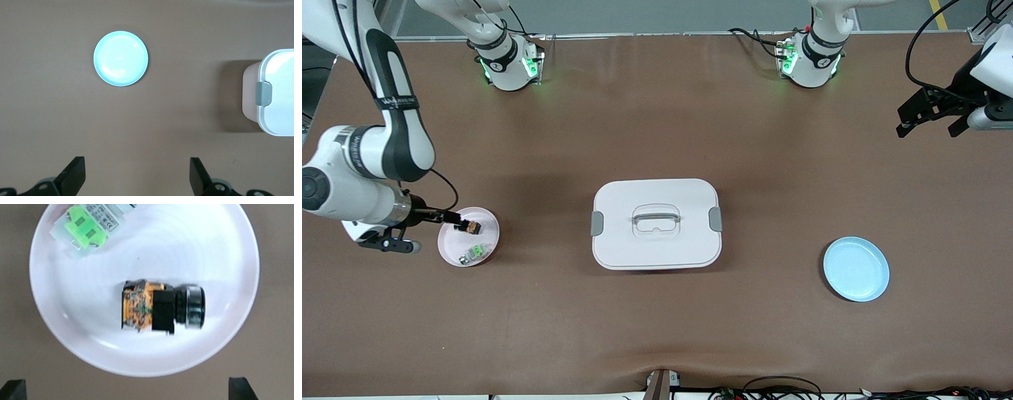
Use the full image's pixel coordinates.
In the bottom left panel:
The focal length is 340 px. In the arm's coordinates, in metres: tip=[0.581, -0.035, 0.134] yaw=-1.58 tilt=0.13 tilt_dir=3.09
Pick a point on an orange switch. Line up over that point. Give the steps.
Orange switch: pixel (163, 305)
Spot straight below the gripper: (135, 298)
Offset right in the image ≈ 0.022 m
Offset up in the image ≈ -0.006 m
Image right, in the arm's axes = (cos(yaw), sin(yaw)) = (cos(-1.58), sin(-1.58)) = (-0.009, -1.000)
Image up, in the arm's axes = (-sin(yaw), cos(yaw)) = (1.000, -0.009)
Move = offset right × image right + offset up × image up = 0.022 × (-0.009, -1.000) + (-0.006) × (1.000, -0.009) = (-0.006, -0.022) m
Target = tip + move = (0.581, -0.035) + (-0.006, -0.022) = (0.575, -0.057) m
Length of the move = √((-0.006)² + (-0.022)²) = 0.023 m
Lined up before the move (within 0.02 m)? 0.023 ≥ 0.02, so no
